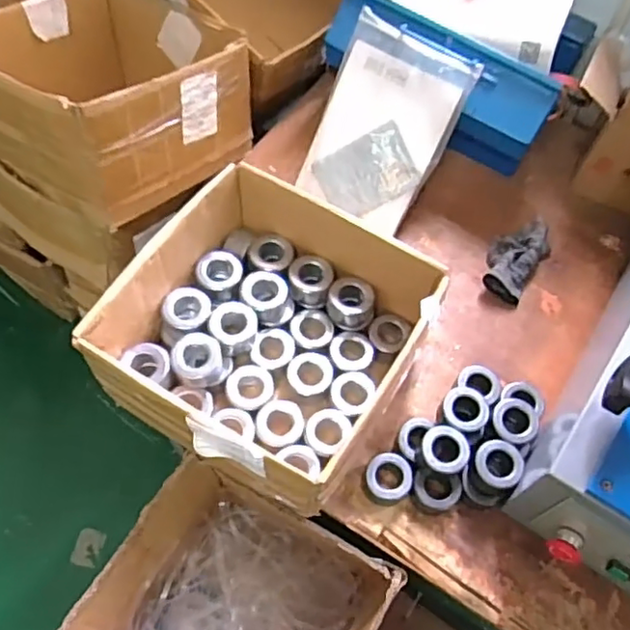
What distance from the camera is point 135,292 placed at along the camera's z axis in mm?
727

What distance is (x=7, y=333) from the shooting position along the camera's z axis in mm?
1512

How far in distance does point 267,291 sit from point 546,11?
1.833 feet

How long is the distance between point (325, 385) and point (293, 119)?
0.498m

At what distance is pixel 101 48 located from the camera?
107.0cm

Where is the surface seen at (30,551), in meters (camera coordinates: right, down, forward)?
(-0.627, 0.522, 1.301)

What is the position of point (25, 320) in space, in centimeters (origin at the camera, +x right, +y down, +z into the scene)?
(-71.1, 1.9, 151.1)

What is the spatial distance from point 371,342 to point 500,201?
0.351 metres

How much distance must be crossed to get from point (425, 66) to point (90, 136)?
1.511ft

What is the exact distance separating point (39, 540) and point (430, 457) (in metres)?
1.013

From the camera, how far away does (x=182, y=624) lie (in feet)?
2.840

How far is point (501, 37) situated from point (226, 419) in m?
0.666

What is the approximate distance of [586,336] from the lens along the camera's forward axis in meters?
0.875

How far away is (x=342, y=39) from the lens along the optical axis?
3.079 ft

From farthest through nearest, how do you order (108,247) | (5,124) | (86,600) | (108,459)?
1. (108,459)
2. (108,247)
3. (5,124)
4. (86,600)

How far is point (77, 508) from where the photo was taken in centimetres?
134.3

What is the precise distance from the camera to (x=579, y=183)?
0.999m

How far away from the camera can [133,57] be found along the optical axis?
1105 mm

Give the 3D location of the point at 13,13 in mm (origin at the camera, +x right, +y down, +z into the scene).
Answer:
(-447, -443, 958)

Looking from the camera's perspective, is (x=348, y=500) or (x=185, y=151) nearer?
(x=348, y=500)

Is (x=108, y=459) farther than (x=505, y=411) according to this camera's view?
Yes

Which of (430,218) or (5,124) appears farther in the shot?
(430,218)

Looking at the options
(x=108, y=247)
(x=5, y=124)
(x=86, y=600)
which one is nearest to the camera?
(x=86, y=600)
